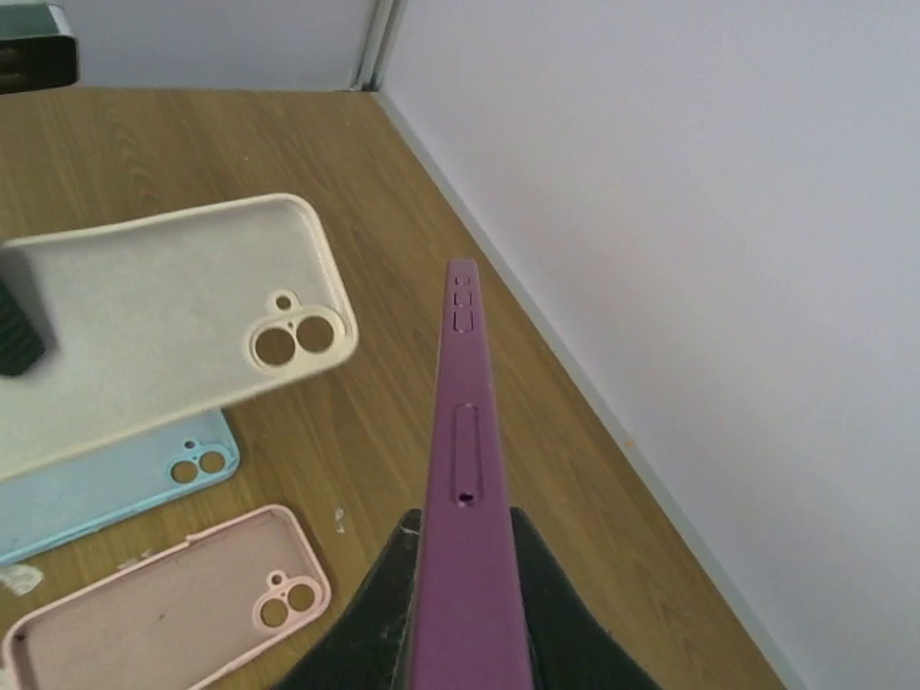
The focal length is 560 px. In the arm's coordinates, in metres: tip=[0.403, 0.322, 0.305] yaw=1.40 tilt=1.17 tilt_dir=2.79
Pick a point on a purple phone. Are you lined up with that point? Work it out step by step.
Purple phone: pixel (463, 460)
Going straight down, the gripper lands at: (465, 540)
Offset right in the image ~ -0.008 m
Offset up in the image ~ 0.005 m
Image right, in the arm's axes = (cos(yaw), sin(yaw)) = (cos(1.40), sin(1.40)) = (0.170, 0.985)
Image up, in the arm's axes = (-sin(yaw), cos(yaw)) = (-0.985, 0.170)
Move = offset right * image right + offset up * image up = -0.008 * (0.170, 0.985) + 0.005 * (-0.985, 0.170) = (-0.006, -0.007) m
Goal = tip + move = (0.403, 0.322) + (-0.006, -0.007) = (0.397, 0.315) m
Distance to move = sqrt((-0.006)**2 + (-0.007)**2) = 0.009 m
Lined up (within 0.02 m)? 0.009 < 0.02, so yes
